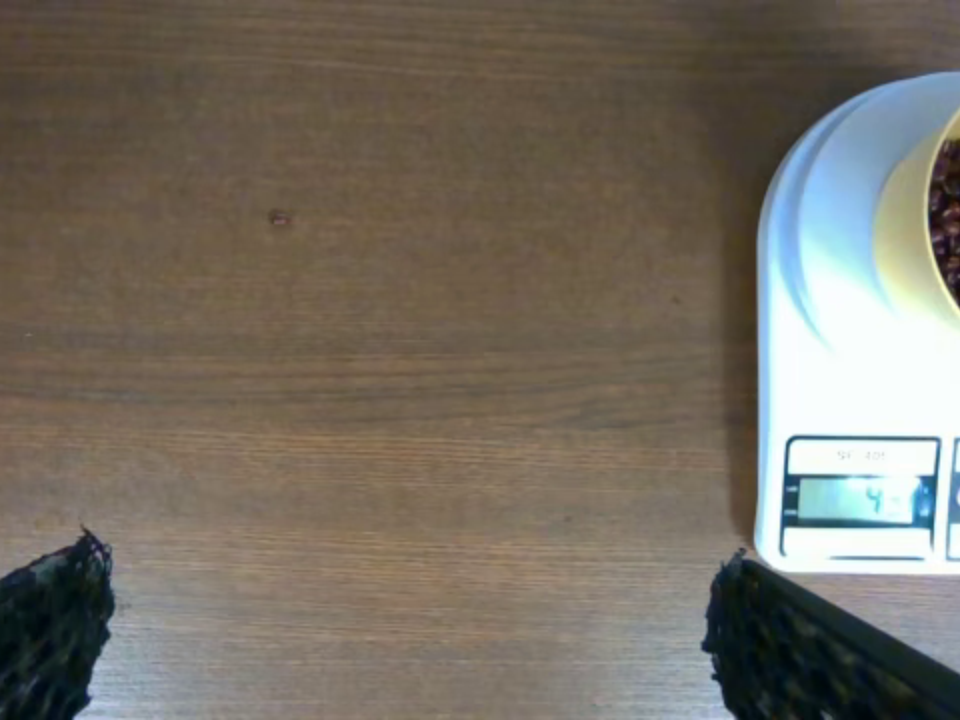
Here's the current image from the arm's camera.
(1) Determine if the white scale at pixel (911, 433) is positioned left of the end effector.
Solution: nope
(2) how far till the fingertips are even with the white scale
[cm] Digits only.
Solution: 17
